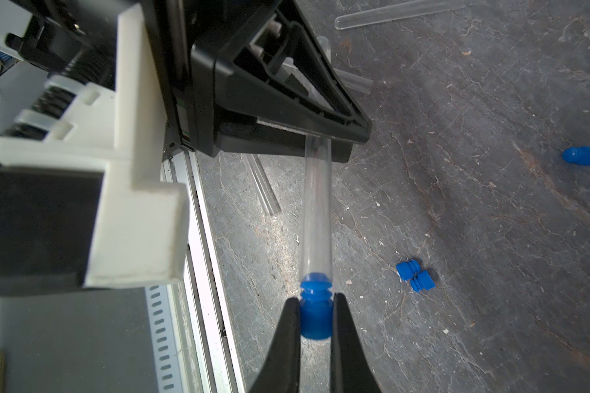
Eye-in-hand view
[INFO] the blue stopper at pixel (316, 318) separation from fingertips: 0.9 cm
